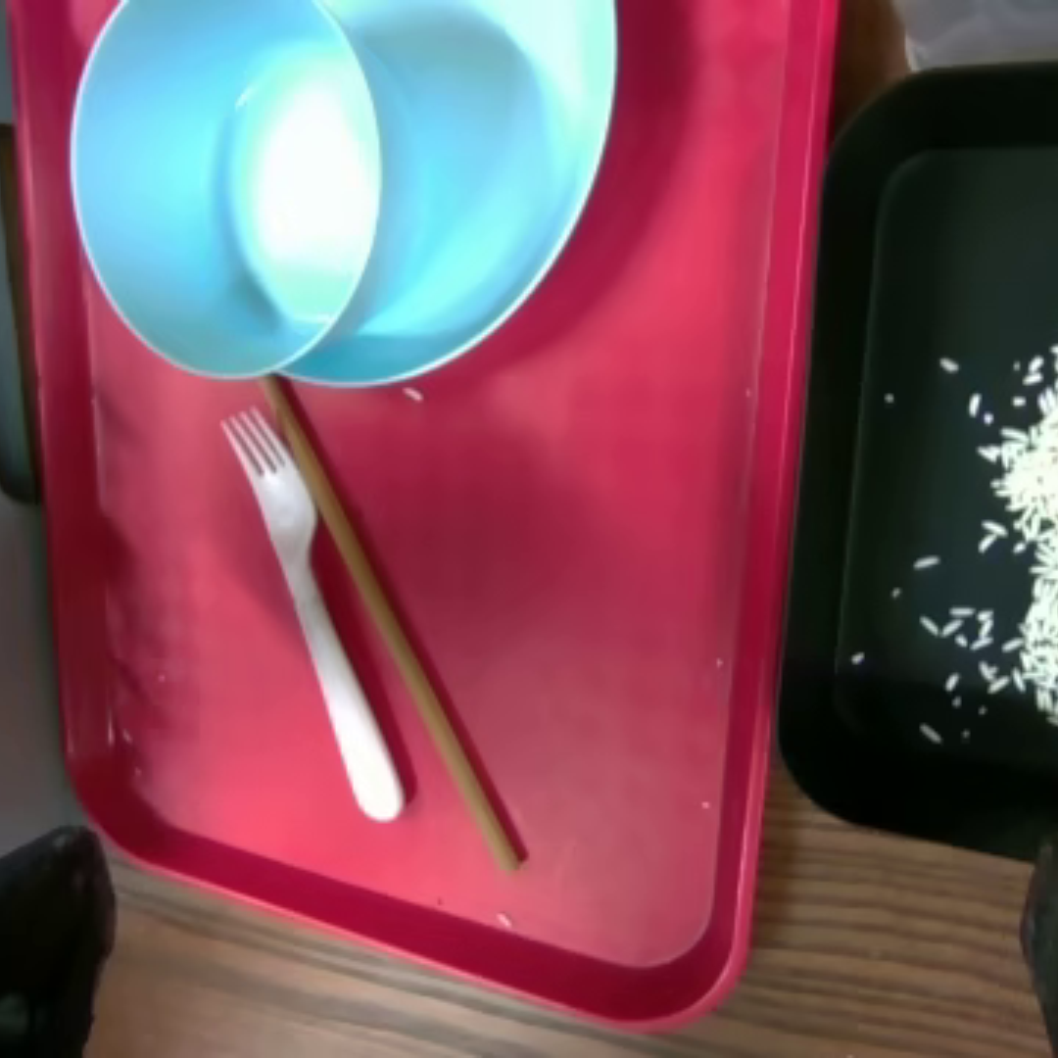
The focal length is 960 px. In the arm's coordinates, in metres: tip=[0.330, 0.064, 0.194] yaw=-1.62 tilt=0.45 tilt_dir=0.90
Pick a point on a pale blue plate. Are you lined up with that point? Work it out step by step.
Pale blue plate: pixel (504, 160)
Going straight down, the gripper lands at: (807, 555)
Gap right in the picture ≈ -0.101 m
Gap up in the picture ≈ 0.111 m
Picture right, in the arm's axes = (cos(yaw), sin(yaw)) = (cos(-1.62), sin(-1.62)) = (-0.049, -0.999)
Picture up, in the arm's axes = (-sin(yaw), cos(yaw)) = (0.999, -0.049)
Move = gap right × picture right + gap up × picture up = -0.101 × (-0.049, -0.999) + 0.111 × (0.999, -0.049) = (0.116, 0.095) m
New position = tip + move = (0.330, 0.064) + (0.116, 0.095) = (0.446, 0.159) m
Distance to move = √(0.116² + 0.095²) = 0.150 m
Lined up (within 0.02 m)? 0.150 ≥ 0.02, so no
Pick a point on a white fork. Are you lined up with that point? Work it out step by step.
White fork: pixel (318, 630)
Going straight down, the gripper lands at: (807, 555)
Gap right in the picture ≈ -0.178 m
Gap up in the picture ≈ -0.049 m
Picture right, in the arm's axes = (cos(yaw), sin(yaw)) = (cos(-1.62), sin(-1.62)) = (-0.049, -0.999)
Picture up, in the arm's axes = (-sin(yaw), cos(yaw)) = (0.999, -0.049)
Move = gap right × picture right + gap up × picture up = -0.178 × (-0.049, -0.999) + (-0.049) × (0.999, -0.049) = (-0.040, 0.180) m
New position = tip + move = (0.330, 0.064) + (-0.040, 0.180) = (0.290, 0.244) m
Distance to move = √((-0.040)² + 0.180²) = 0.184 m
Lined up (within 0.02 m)? 0.184 ≥ 0.02, so no
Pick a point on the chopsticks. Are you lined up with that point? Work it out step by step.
Chopsticks: pixel (407, 662)
Going straight down, the gripper lands at: (807, 555)
Gap right in the picture ≈ -0.143 m
Gap up in the picture ≈ -0.057 m
Picture right, in the arm's axes = (cos(yaw), sin(yaw)) = (cos(-1.62), sin(-1.62)) = (-0.049, -0.999)
Picture up, in the arm's axes = (-sin(yaw), cos(yaw)) = (0.999, -0.049)
Move = gap right × picture right + gap up × picture up = -0.143 × (-0.049, -0.999) + (-0.057) × (0.999, -0.049) = (-0.050, 0.146) m
New position = tip + move = (0.330, 0.064) + (-0.050, 0.146) = (0.280, 0.210) m
Distance to move = √((-0.050)² + 0.146²) = 0.154 m
Lined up (within 0.02 m)? 0.154 ≥ 0.02, so no
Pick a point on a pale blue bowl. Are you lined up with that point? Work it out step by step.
Pale blue bowl: pixel (239, 160)
Going straight down, the gripper lands at: (807, 555)
Gap right in the picture ≈ -0.205 m
Gap up in the picture ≈ 0.119 m
Picture right, in the arm's axes = (cos(yaw), sin(yaw)) = (cos(-1.62), sin(-1.62)) = (-0.049, -0.999)
Picture up, in the arm's axes = (-sin(yaw), cos(yaw)) = (0.999, -0.049)
Move = gap right × picture right + gap up × picture up = -0.205 × (-0.049, -0.999) + 0.119 × (0.999, -0.049) = (0.129, 0.199) m
New position = tip + move = (0.330, 0.064) + (0.129, 0.199) = (0.459, 0.263) m
Distance to move = √(0.129² + 0.199²) = 0.237 m
Lined up (within 0.02 m)? 0.237 ≥ 0.02, so no
